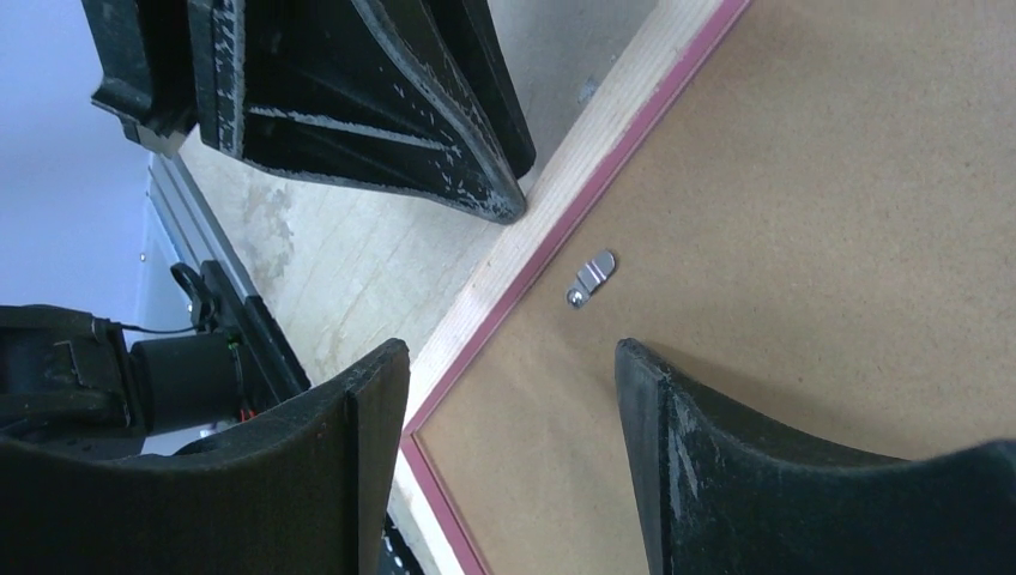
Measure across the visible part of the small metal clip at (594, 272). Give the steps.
True size ≈ 2.2 cm
Edge pixels: (568, 302), (611, 254)
Size in pixels = √((611 − 568)² + (302 − 254)²) = 64 px
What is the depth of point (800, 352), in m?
0.127
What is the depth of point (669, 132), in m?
0.147
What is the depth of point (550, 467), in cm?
17.8
